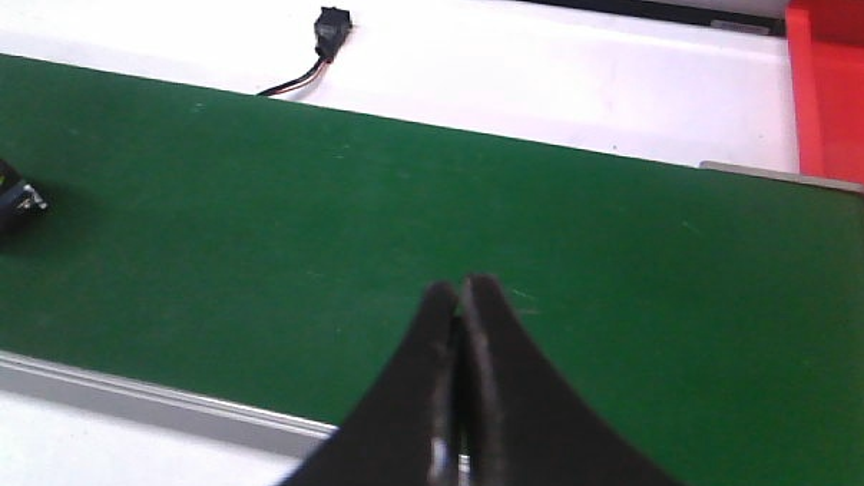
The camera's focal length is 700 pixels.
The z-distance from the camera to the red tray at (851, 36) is 0.467 metres.
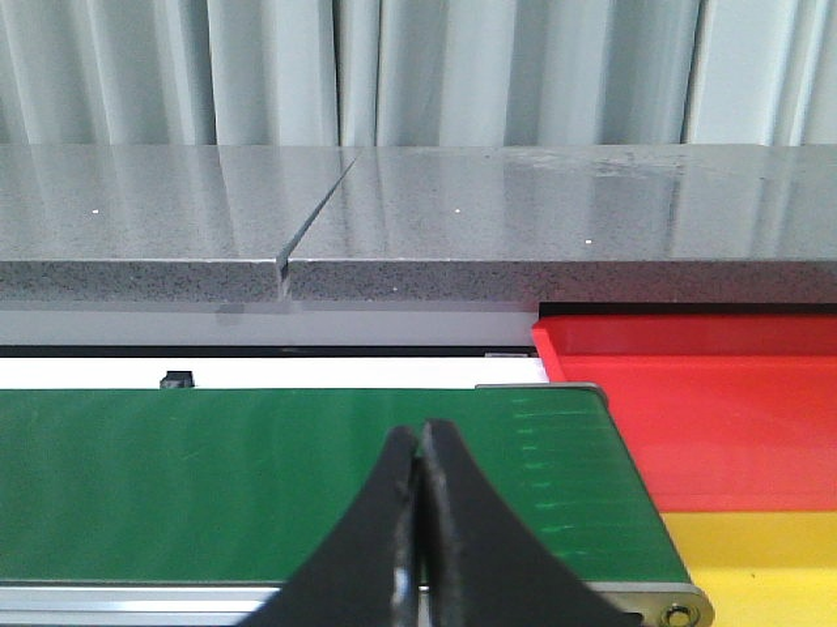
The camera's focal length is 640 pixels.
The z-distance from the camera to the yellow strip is 0.344 metres.
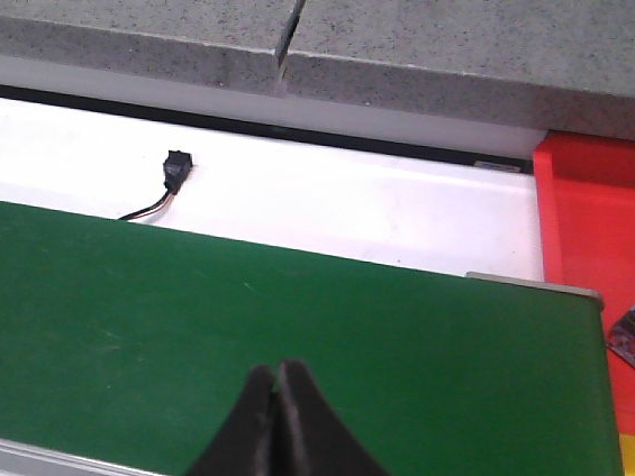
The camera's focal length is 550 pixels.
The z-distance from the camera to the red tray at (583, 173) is 0.466 metres.
